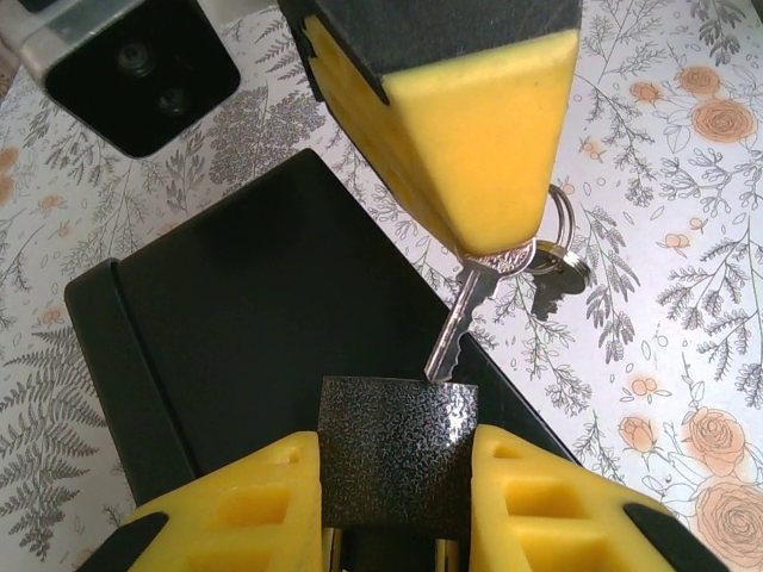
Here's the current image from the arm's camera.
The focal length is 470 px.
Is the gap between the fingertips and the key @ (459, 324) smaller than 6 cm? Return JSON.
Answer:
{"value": true}
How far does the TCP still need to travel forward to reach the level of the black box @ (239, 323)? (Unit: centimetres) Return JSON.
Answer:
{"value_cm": 3.6}
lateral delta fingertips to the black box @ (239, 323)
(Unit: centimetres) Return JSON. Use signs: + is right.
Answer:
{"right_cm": -4.0}
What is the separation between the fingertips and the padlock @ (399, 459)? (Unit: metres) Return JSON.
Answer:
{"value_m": 0.007}
